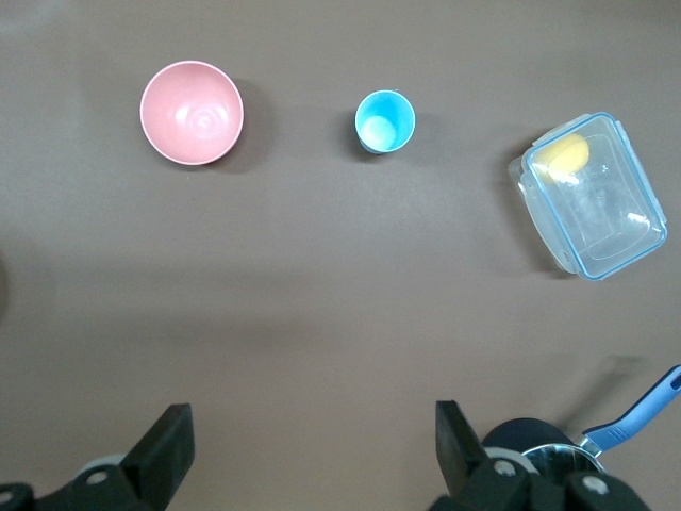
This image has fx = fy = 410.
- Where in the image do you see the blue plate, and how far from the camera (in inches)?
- not visible
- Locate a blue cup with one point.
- (383, 119)
